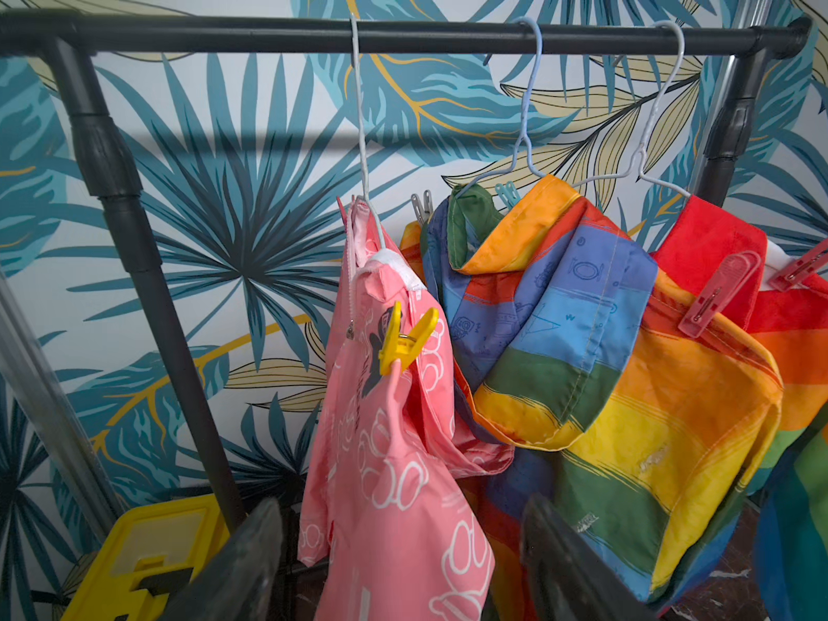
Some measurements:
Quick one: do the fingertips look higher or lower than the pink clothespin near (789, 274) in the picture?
In the picture, the fingertips appear lower than the pink clothespin near (789, 274).

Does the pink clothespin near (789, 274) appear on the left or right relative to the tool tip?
Right, judging by the image.

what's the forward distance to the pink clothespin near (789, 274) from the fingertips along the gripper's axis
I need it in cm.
I'd say 19.5 cm.

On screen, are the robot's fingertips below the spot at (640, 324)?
Yes.

